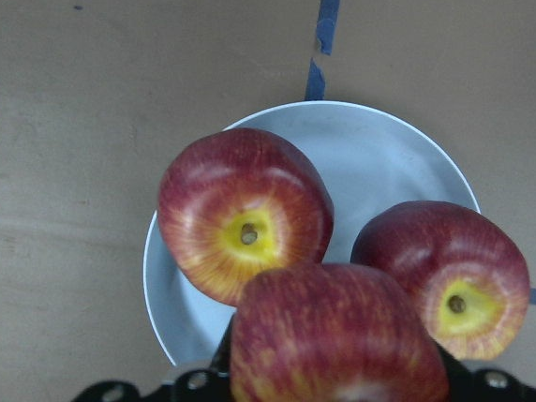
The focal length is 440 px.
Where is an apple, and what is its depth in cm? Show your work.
Pixel: (245, 204)
Edges: (168, 247), (316, 171)
Size in the image = √((316 − 168)² + (247 − 171)²) = 166 px
Actual size ≈ 6.8 cm
Depth = focal length × actual size ÷ size in the image = 440 × 6.8 ÷ 166 = 18.0 cm
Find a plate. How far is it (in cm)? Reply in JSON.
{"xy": [375, 162], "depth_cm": 23.7}
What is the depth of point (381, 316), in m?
0.116
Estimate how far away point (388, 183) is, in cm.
24.1
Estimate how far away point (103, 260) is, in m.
0.244
